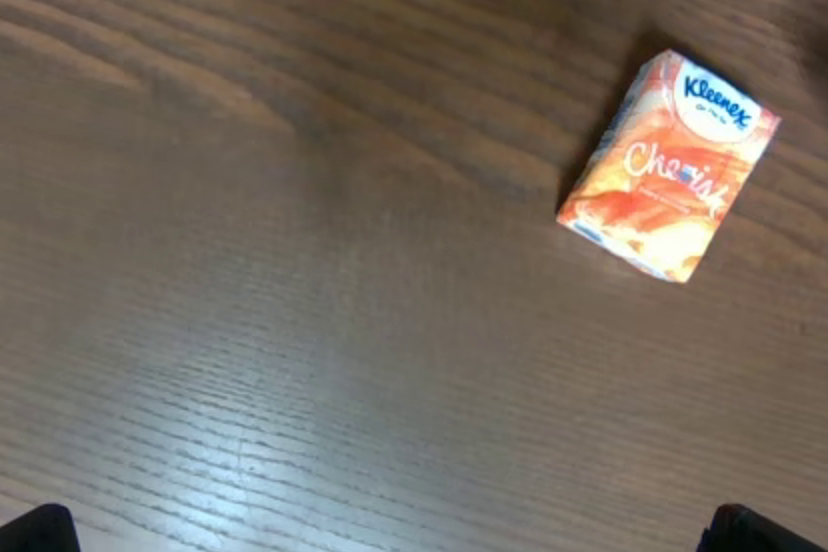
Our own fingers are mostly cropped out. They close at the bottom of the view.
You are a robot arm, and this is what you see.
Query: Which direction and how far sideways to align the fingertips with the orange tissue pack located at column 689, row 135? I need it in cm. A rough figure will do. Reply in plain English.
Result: The TCP must translate sideways to align with the orange tissue pack located at column 689, row 135, by 11 cm right.
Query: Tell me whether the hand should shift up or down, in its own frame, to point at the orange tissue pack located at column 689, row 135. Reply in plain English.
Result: In the tool frame, pointing straight at the orange tissue pack located at column 689, row 135 requires the gripper to move up.
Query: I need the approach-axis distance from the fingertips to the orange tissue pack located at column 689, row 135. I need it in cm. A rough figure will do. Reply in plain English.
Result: Only counting the approach direction, the orange tissue pack located at column 689, row 135 is forward of the fingertip plane by 17 cm.
